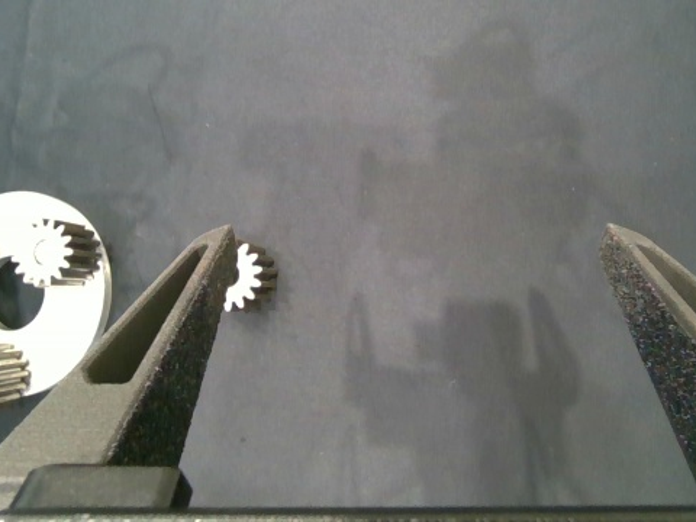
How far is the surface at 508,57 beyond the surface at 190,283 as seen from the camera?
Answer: 7.0 in
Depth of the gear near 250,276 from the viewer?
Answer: 10.9 in
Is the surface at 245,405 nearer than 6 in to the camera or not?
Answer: no
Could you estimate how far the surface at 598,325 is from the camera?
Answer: 10.1 in
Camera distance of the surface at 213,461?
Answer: 11.8 in
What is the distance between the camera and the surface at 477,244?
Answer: 10.9 in
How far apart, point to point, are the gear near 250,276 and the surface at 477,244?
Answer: 5.3 in
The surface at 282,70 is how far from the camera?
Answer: 12.3 in
